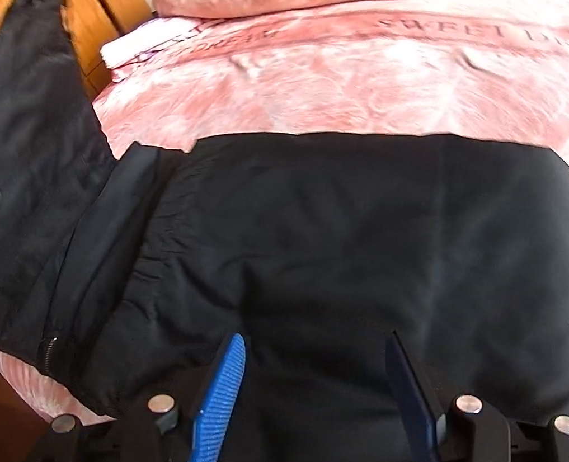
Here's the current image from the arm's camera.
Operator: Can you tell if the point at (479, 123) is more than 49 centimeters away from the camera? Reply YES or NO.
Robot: NO
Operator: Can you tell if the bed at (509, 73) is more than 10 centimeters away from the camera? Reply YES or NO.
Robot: YES
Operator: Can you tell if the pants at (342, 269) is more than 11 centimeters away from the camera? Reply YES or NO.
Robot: YES
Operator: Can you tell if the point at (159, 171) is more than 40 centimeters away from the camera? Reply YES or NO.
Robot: NO
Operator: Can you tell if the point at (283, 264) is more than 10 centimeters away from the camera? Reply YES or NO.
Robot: YES
